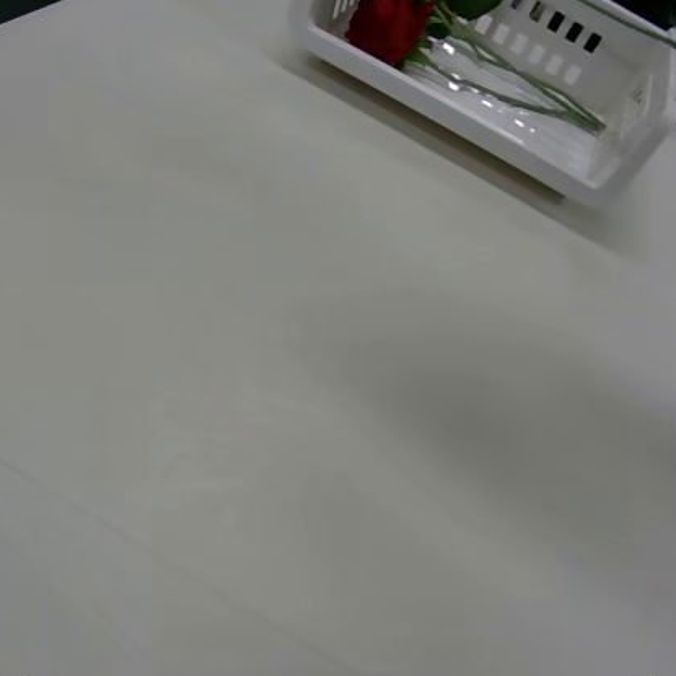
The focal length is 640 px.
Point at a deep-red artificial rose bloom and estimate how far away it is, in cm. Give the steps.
Position in the image: (390, 26)
Endpoints: (359, 7), (419, 37)
Apparent size = sqrt((419 - 359)**2 + (37 - 7)**2) = 67 px
Real size ~ 6.8 cm
Distance from the camera = focal length * real size / apparent size = 640 * 6.8 / 67 = 65.0 cm
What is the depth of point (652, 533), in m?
0.433
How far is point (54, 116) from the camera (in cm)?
47.9
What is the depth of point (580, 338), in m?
0.531
